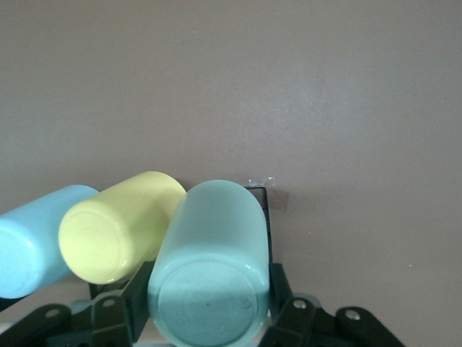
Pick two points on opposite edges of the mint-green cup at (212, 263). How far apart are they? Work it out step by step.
Real size ≈ 5.2 cm
Opposite edges: (155, 263), (268, 263)
Size in the image = 268 - 155 = 113 px
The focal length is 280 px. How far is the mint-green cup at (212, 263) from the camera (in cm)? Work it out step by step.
Depth = focal length · real size / size in the image = 280 · 5.2 / 113 = 12.9 cm
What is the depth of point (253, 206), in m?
0.185
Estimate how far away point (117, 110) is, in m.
0.338
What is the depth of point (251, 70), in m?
0.320
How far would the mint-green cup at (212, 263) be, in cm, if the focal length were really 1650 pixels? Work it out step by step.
Depth = focal length · real size / size in the image = 1650 · 5.2 / 113 = 75.9 cm
